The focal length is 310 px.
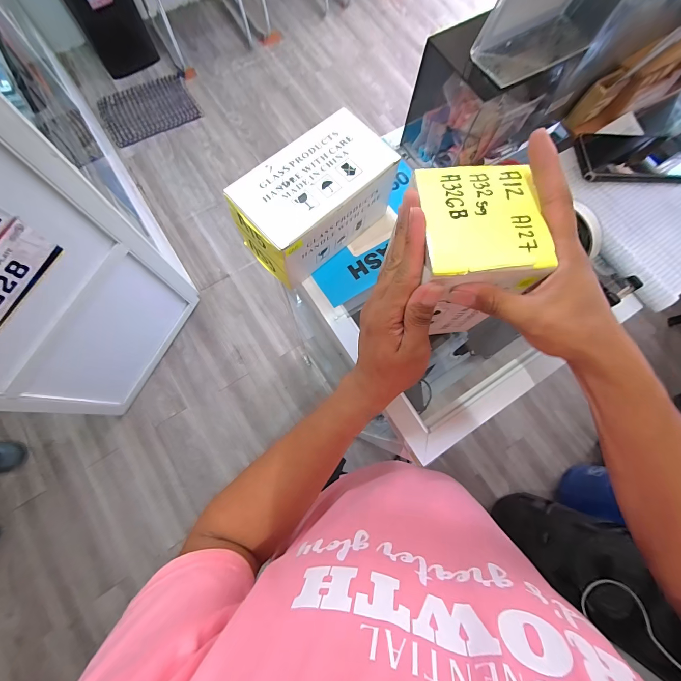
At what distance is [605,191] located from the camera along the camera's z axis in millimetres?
435

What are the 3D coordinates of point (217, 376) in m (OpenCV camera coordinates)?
(-0.556, 0.164, 1.406)

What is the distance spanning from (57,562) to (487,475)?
166.1 centimetres

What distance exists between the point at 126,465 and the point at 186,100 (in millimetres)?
1868

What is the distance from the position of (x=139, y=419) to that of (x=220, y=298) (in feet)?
2.044

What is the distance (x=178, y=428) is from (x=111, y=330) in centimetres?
48.9

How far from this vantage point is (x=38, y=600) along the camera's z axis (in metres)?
1.087

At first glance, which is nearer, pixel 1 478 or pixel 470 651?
pixel 470 651

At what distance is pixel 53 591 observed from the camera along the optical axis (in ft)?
3.640

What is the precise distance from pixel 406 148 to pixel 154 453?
1420 millimetres

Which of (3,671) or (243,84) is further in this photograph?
(243,84)

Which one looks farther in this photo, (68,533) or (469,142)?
(68,533)

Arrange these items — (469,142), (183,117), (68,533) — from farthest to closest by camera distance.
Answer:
(183,117) → (68,533) → (469,142)

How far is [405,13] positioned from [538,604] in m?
2.597

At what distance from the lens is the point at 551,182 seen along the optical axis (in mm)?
223

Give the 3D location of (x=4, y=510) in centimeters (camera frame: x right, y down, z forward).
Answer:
(-123.6, 62.7, 114.9)

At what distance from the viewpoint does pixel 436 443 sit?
360mm

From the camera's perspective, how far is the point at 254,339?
1.444m

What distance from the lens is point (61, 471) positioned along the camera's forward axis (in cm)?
121.3

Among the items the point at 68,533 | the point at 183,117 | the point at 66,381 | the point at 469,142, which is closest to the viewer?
the point at 469,142

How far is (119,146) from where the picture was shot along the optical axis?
160.9 centimetres

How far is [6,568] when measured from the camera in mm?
1110

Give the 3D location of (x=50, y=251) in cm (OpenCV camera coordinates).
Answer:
(-73.0, -22.4, 78.6)
